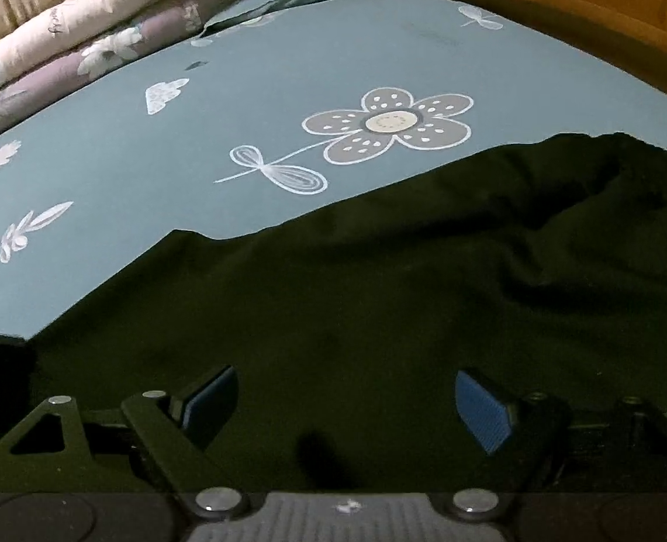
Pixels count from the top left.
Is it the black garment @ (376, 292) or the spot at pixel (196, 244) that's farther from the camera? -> Looks like the spot at pixel (196, 244).
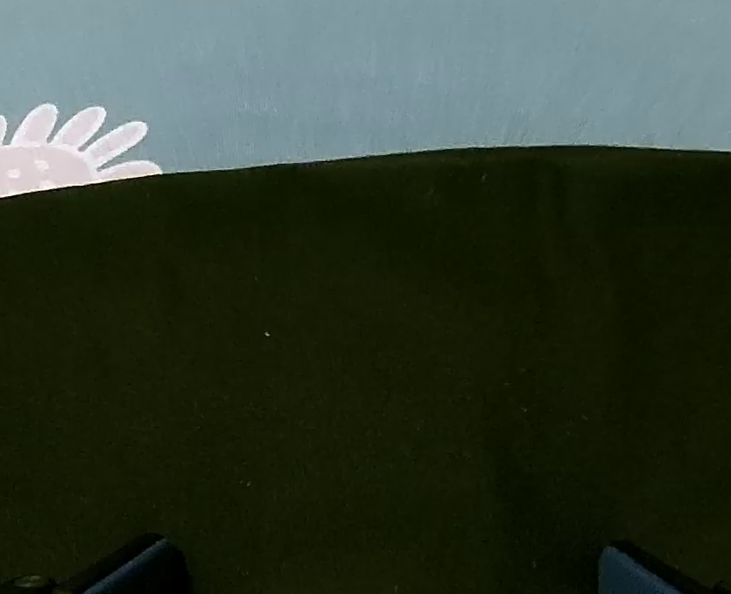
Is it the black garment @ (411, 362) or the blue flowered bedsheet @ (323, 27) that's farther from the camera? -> Looks like the blue flowered bedsheet.
